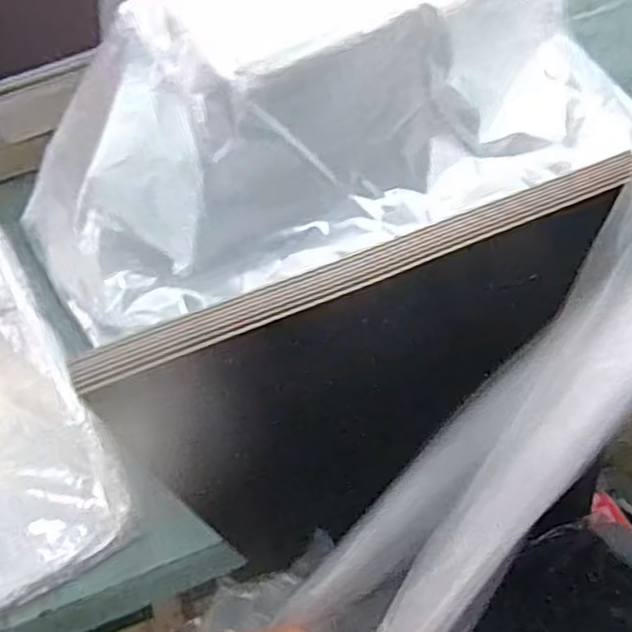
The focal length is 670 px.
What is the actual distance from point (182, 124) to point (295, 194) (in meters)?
0.083

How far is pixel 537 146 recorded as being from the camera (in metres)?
0.482

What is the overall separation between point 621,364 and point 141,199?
13.38 inches

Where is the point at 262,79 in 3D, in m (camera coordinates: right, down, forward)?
(-0.026, -0.135, 0.431)

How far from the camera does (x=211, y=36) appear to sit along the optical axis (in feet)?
1.396

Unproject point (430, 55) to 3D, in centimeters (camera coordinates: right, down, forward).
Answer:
(7.7, -16.1, 44.5)

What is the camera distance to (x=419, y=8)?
1.380ft

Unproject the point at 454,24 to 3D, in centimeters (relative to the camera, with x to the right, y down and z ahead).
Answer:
(8.9, -17.6, 43.6)

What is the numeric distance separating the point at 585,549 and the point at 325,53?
388mm

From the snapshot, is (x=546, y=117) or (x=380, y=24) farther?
(x=546, y=117)

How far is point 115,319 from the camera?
19.26 inches

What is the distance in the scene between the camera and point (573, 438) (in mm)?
217

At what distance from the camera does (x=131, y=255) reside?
0.480m

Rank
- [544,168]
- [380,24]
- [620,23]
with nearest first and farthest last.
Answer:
[380,24] → [544,168] → [620,23]

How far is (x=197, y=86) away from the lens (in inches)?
16.86

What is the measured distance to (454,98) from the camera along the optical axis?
0.466 metres

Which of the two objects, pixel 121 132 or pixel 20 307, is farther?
pixel 20 307

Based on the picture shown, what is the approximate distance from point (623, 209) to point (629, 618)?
0.849 ft

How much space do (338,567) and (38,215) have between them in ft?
1.162

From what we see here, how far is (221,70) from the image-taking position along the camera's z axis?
1.396 feet

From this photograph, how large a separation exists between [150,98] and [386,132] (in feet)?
0.483

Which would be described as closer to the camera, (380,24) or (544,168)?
(380,24)

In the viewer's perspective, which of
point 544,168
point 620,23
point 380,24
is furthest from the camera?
point 620,23
